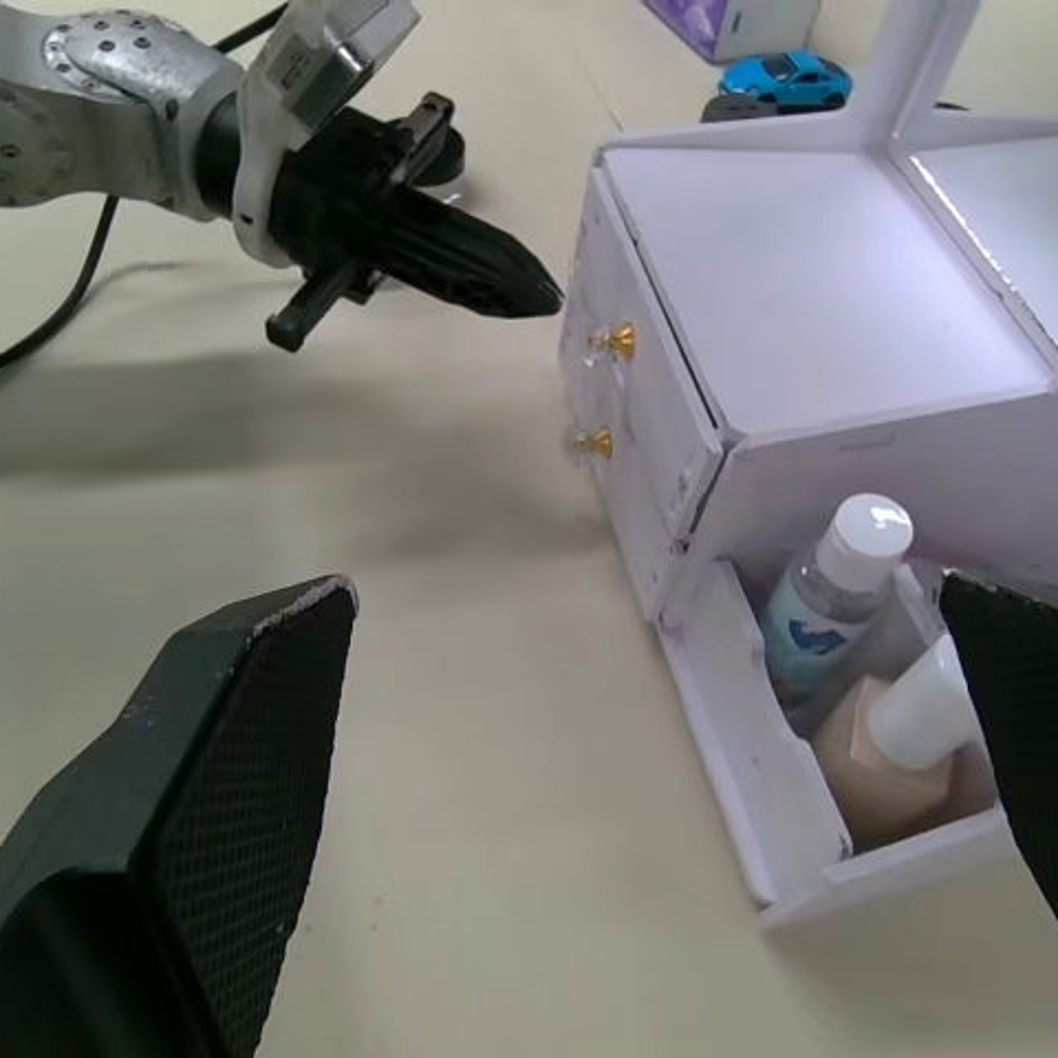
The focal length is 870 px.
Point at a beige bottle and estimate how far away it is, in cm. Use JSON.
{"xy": [887, 748], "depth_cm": 24.9}
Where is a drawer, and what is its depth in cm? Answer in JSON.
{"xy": [671, 428], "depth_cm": 29.5}
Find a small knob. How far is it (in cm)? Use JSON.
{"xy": [611, 342], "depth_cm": 32.6}
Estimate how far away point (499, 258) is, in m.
0.317
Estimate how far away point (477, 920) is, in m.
0.282
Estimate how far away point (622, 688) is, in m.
0.338
